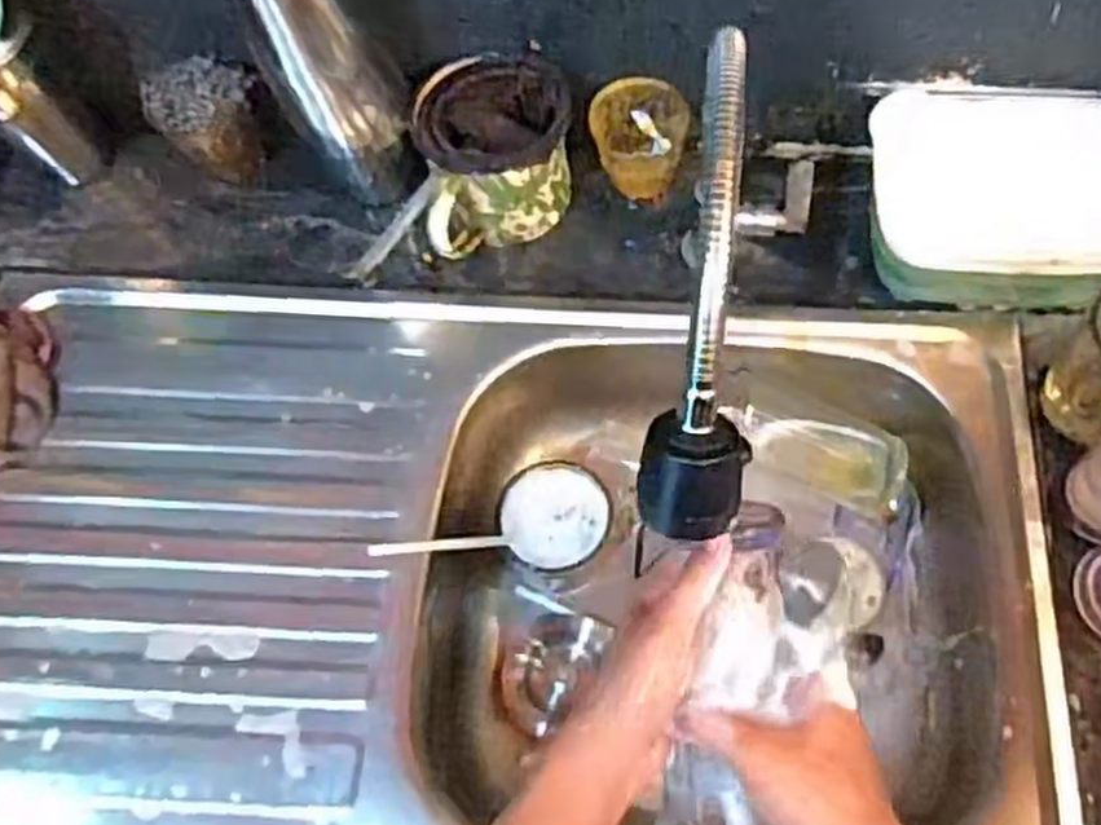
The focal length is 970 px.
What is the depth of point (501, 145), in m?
0.662
